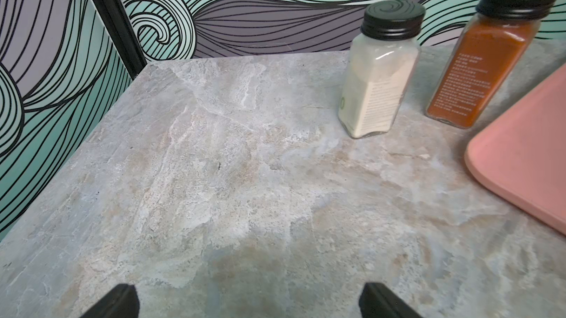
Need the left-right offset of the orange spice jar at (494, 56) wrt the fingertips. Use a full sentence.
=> I need to move sideways to line up with the orange spice jar at (494, 56), and the move is 8 inches to the right.
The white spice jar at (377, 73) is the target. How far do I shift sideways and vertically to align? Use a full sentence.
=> To point right at the white spice jar at (377, 73), I need to shift 4 inches to the right and 2 inches up.
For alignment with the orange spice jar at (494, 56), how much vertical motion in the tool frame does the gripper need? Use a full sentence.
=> Looking through the wrist camera, the vertical separation between the gripper's forward line and the orange spice jar at (494, 56) is 3 inches up.
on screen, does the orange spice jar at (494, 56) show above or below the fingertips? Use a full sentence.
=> The orange spice jar at (494, 56) appears above the fingertips in the image.
